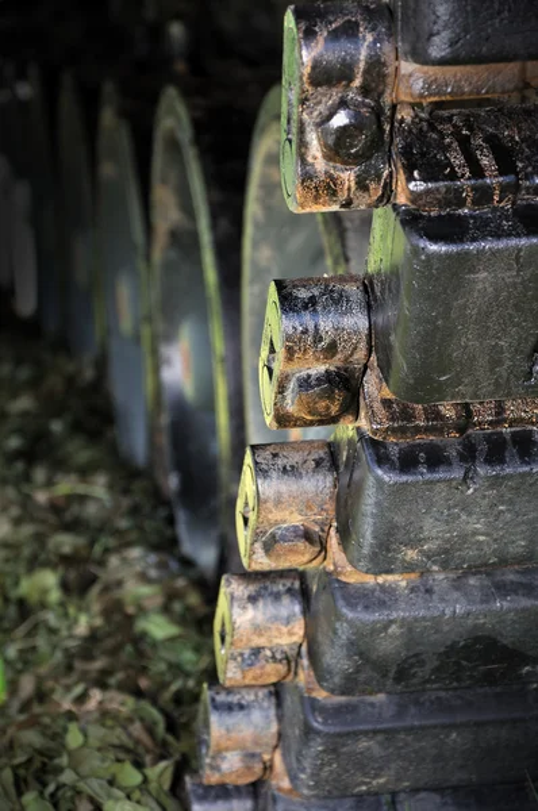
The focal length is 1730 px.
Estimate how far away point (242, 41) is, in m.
2.226
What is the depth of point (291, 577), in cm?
159.4
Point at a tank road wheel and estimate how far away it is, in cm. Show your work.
Pixel: (192, 343)
Edges: (172, 92), (208, 571)
Span in pixels = sqrt((208 - 172)^2 + (571 - 92)^2) = 480 px
True span: about 66.0 cm
Distance = focal length * true span / span in pixels = 1730 * 66.0 / 480 = 237.9 cm
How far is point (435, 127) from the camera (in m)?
1.270
